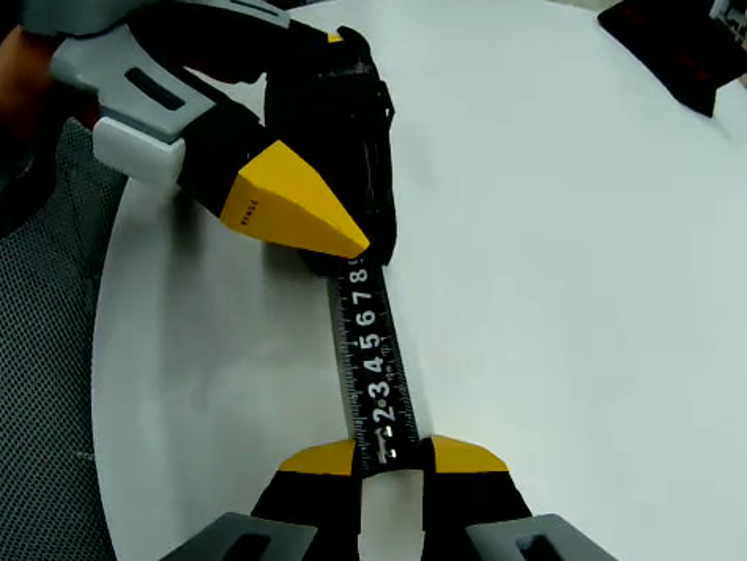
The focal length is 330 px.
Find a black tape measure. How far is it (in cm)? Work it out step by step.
Location: (374, 380)
Edge pixels: (340, 372), (400, 360)
Size in the image = sqrt((400 - 340)^2 + (372 - 360)^2) = 61 px
Physical size ≈ 2.3 cm
Depth = focal length * physical size / size in the image = 330 * 2.3 / 61 = 12.4 cm
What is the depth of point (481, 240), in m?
0.17
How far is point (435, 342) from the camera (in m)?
0.14
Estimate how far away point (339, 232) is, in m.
0.11
